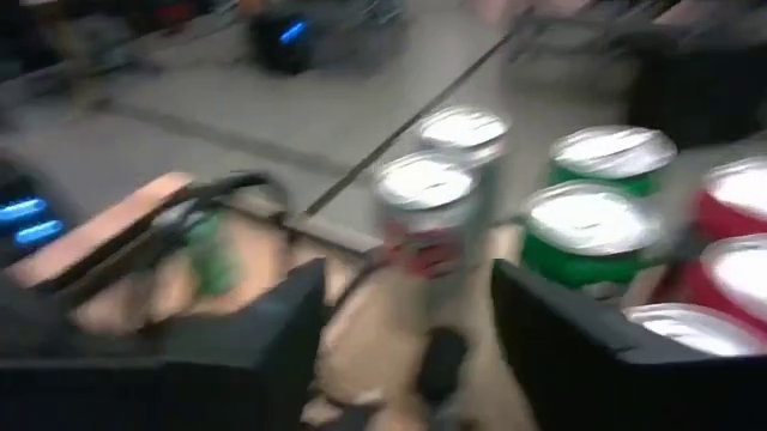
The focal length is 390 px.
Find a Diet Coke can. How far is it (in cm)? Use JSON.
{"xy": [424, 186], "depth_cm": 22.6}
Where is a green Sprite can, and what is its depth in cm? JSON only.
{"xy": [592, 231], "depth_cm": 18.6}
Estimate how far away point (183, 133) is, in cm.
269.3
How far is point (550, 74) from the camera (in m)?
2.88
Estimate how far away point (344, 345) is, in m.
0.29
